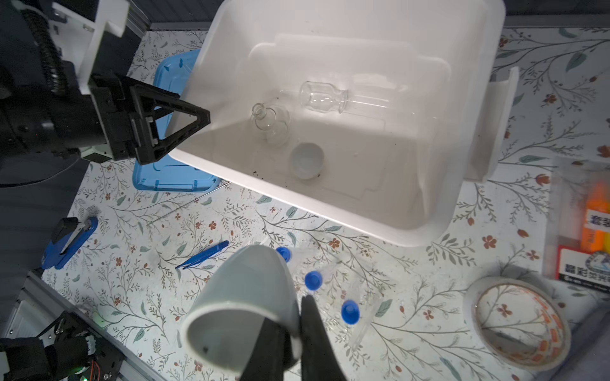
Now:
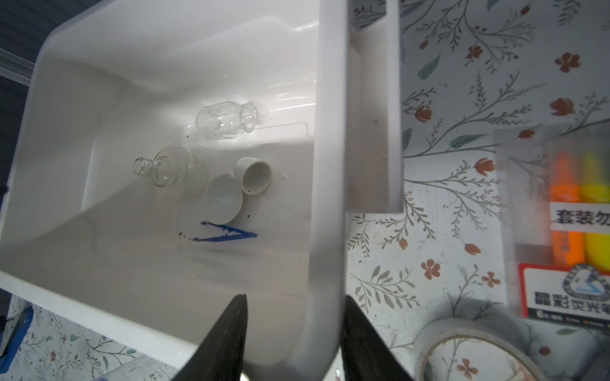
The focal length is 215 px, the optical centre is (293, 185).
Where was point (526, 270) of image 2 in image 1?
[562, 250]
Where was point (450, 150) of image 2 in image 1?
[519, 163]
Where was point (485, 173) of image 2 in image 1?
[542, 184]
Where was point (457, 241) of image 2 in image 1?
[512, 226]
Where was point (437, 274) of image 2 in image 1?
[493, 246]
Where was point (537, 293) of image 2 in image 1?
[567, 265]
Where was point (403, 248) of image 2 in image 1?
[470, 224]
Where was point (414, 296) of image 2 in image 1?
[473, 258]
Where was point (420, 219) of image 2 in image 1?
[487, 207]
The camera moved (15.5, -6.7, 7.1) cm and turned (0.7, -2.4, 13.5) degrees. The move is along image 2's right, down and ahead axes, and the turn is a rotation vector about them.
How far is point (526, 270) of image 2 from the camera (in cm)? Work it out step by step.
Match in image 1: (562, 250)
Lens distortion: small
Without the rotation = (562, 250) rotated by (-0.7, 2.4, -13.5) degrees = (596, 187)
Disparity in y = 187 - 270 = -83 px
Pixels from centre = 187 - 185 = 2 px
Depth = (focal length * move down - pixels from centre * move ahead) / disparity = (215 * (-6.7) - 2 * 7.1) / (-83) = (-1440.5 - 14.2) / (-83) = -1454.7 / (-83) = 17.5 cm
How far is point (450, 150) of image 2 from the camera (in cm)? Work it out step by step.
Match in image 1: (519, 163)
Lens distortion: small
Without the rotation = (519, 163) rotated by (-0.7, 2.4, -13.5) degrees = (526, 109)
Disparity in x = 526 - 450 = 76 px
Pixels from centre = 526 - 293 = 233 px
Depth = (focal length * move right - pixels from centre * move ahead) / disparity = (215 * 15.5 - 233 * 7.1) / 76 = (3332.5 - 1654.3) / 76 = 1678.2 / 76 = 22.1 cm
